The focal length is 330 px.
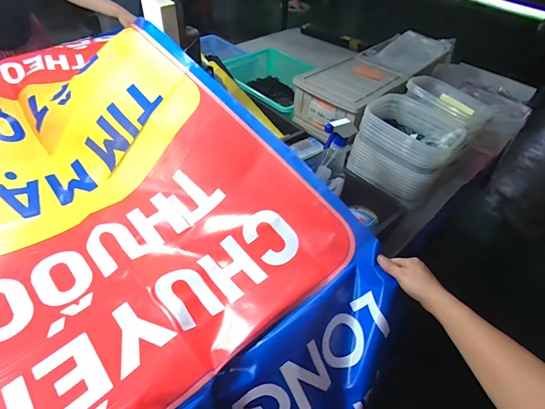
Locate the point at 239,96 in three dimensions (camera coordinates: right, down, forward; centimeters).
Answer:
(-10.3, -33.2, 102.3)

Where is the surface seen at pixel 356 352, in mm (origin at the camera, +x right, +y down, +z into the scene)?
(149, 262, 589)

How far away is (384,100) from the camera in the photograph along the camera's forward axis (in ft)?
2.75

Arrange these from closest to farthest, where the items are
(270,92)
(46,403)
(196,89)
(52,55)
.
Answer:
(46,403) → (196,89) → (52,55) → (270,92)

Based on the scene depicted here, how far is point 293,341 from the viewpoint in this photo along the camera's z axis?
541mm

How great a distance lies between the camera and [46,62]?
0.92 meters

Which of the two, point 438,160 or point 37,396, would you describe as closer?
point 37,396

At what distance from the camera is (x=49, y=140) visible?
0.80m

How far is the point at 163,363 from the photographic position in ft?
1.53

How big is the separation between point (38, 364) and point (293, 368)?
37.9 cm

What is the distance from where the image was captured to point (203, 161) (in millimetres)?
690

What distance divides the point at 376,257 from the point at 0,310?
634 mm

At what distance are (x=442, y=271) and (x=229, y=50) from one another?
1571mm

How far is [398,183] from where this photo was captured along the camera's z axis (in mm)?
781

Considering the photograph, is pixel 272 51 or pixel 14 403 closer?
pixel 14 403

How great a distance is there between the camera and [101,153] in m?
0.74

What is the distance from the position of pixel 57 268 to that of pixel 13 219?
16.1cm

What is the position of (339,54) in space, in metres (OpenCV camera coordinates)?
(0.306, -0.689, 1.519)

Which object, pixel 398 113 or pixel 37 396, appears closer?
pixel 37 396

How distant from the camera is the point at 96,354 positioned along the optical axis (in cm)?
49.2

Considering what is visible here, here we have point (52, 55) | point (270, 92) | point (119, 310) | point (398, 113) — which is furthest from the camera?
point (270, 92)

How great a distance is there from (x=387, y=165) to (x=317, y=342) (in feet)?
1.45

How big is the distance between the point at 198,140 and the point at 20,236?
0.40 metres
